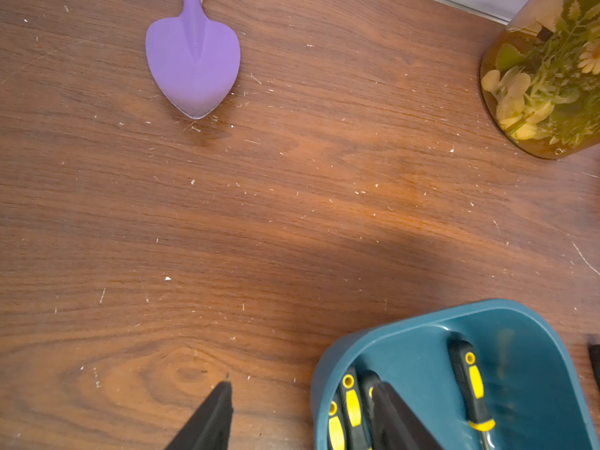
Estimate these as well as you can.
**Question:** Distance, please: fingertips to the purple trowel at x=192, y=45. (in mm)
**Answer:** My estimate: 251 millimetres.

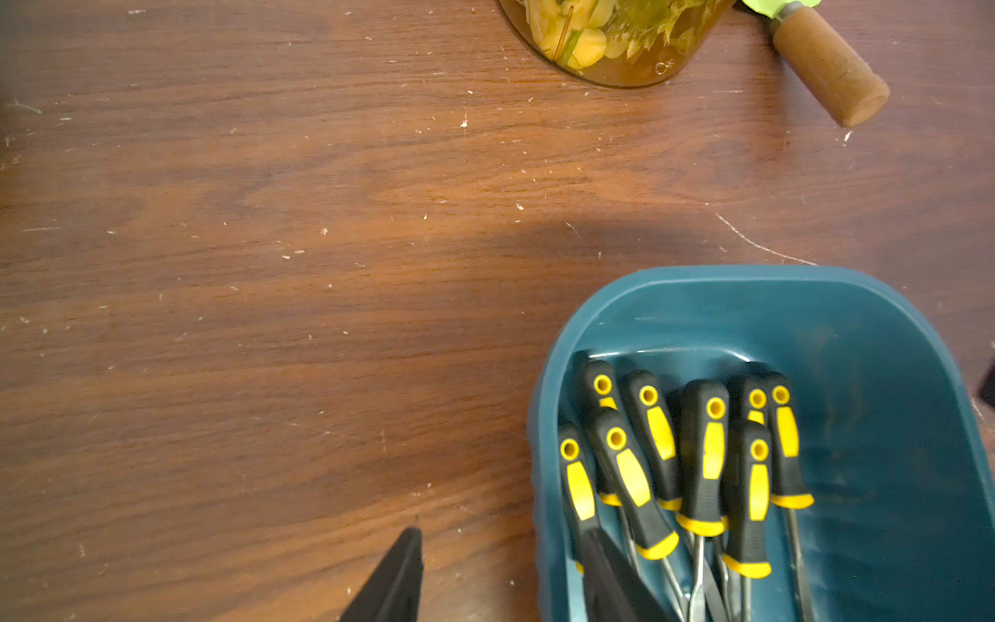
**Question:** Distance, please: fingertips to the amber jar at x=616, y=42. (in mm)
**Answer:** My estimate: 229 millimetres.

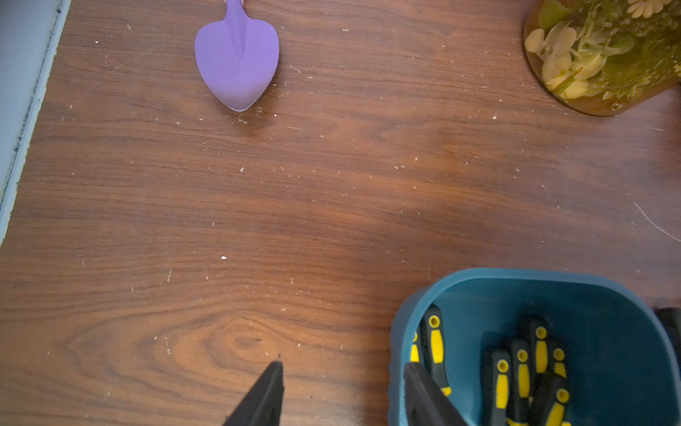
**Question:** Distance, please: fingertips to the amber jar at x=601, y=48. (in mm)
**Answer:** My estimate: 312 millimetres.

